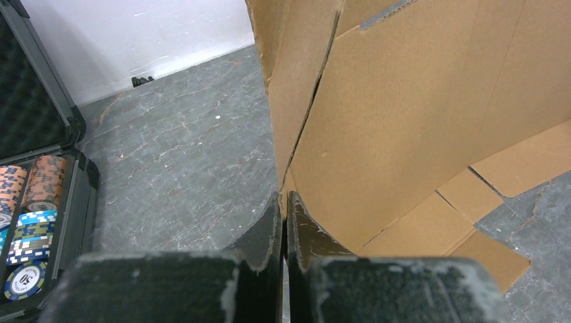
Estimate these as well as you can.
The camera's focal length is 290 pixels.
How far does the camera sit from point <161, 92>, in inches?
20.3 in.
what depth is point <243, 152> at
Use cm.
42.7 cm.
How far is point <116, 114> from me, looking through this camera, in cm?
49.7 cm.
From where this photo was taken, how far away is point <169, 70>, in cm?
56.3 cm.
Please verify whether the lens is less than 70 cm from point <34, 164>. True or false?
True.
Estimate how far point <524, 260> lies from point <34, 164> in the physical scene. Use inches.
23.2 in.
